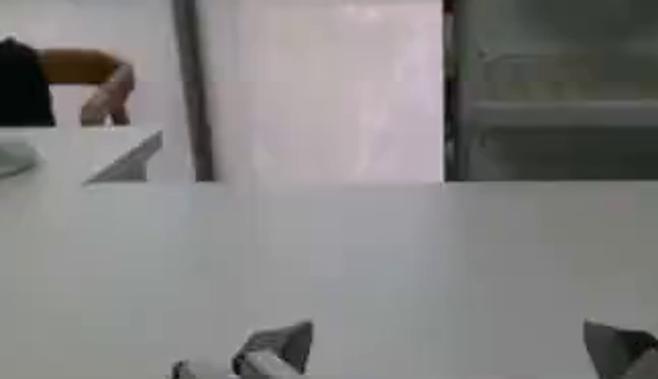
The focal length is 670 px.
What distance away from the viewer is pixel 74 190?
0.672 metres

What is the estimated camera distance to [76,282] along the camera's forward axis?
493mm

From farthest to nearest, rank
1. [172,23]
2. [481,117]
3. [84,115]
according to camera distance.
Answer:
[172,23] → [84,115] → [481,117]

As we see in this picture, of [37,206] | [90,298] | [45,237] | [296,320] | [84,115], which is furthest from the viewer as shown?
[84,115]

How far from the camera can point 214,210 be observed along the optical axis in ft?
1.963

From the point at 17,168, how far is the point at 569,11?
1132mm

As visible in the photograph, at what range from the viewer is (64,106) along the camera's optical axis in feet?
6.453

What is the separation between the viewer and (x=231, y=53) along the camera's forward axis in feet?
6.015

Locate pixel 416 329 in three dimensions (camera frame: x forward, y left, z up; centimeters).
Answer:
(39.7, -5.3, -8.2)

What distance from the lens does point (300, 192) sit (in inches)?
24.56

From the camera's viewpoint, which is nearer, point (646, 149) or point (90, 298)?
point (90, 298)

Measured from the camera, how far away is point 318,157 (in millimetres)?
1878

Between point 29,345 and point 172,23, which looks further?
point 172,23

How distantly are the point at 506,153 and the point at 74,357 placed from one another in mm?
1243

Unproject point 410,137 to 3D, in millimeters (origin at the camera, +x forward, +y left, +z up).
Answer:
(1795, -223, 140)

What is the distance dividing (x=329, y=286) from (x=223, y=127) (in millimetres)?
1503

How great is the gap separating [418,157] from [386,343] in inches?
57.03

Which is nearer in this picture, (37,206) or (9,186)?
(37,206)

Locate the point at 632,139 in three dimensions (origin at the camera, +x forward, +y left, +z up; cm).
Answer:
(143.5, -68.1, 11.1)

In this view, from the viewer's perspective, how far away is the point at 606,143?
1451 millimetres

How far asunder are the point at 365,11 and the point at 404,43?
0.422 feet

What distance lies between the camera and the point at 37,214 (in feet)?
2.041

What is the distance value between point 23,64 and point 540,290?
1598 millimetres
